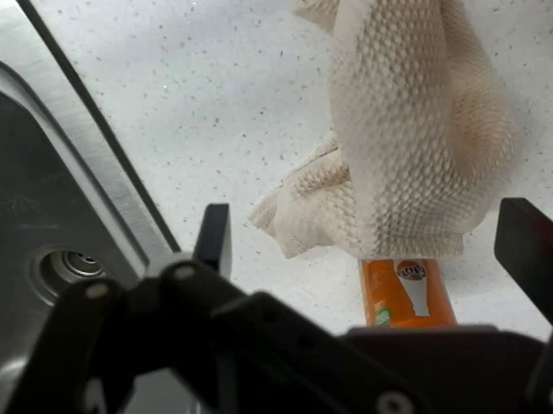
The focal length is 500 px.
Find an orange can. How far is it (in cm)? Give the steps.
Location: (406, 303)
Edge pixels: (364, 294), (446, 292)
Size in pixels = √((446 − 364)² + (294 − 292)²) = 82 px
Physical size ≈ 5.6 cm
Distance = focal length × physical size / size in pixels = 500 × 5.6 / 82 = 34.1 cm
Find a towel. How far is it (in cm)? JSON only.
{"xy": [385, 196], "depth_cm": 26.8}
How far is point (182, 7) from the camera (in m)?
0.30
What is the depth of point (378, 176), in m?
0.26
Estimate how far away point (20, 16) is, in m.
0.31
